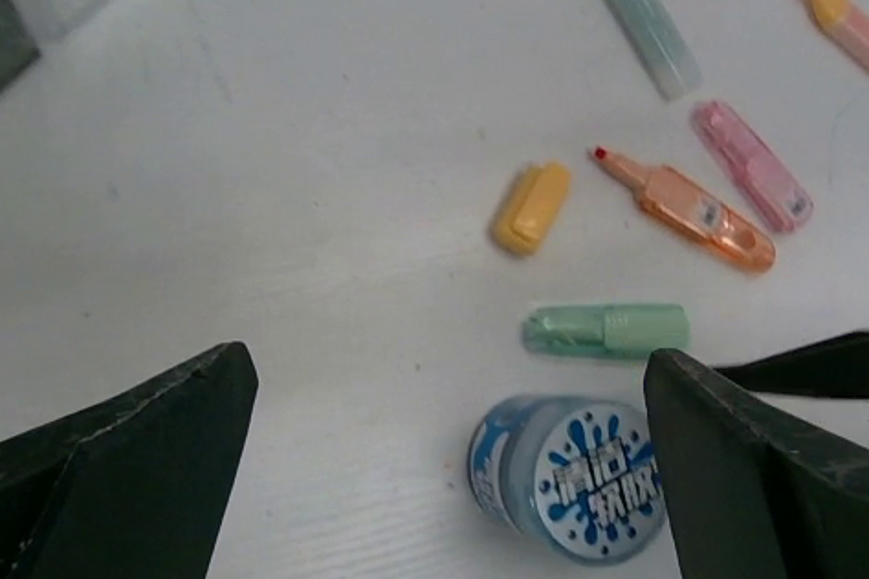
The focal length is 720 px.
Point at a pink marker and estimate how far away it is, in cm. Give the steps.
Pixel: (739, 151)
Opposite edges: (700, 104), (800, 224)
Apparent size = √((800 − 700)² + (224 − 104)²) = 156 px
Real size ≈ 8.5 cm
Depth = focal length × real size ÷ apparent size = 720 × 8.5 ÷ 156 = 39.2 cm
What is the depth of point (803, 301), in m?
0.403
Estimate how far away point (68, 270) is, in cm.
28.8
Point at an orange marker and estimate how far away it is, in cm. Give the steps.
Pixel: (671, 196)
Opposite edges: (670, 227), (698, 185)
Apparent size = √((698 − 670)² + (227 − 185)²) = 50 px
Real size ≈ 2.6 cm
Depth = focal length × real size ÷ apparent size = 720 × 2.6 ÷ 50 = 37.4 cm
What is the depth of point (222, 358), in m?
0.135
